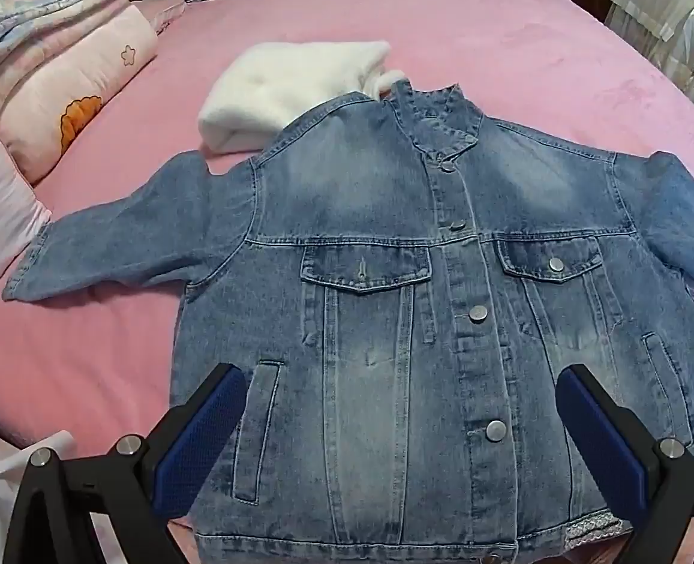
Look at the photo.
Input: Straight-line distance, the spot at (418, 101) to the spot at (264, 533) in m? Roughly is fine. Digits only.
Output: 0.58
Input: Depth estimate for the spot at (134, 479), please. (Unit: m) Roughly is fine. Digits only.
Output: 0.06
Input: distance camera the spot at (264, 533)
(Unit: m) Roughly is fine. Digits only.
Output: 0.25
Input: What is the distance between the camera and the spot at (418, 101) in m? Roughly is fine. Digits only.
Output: 0.51
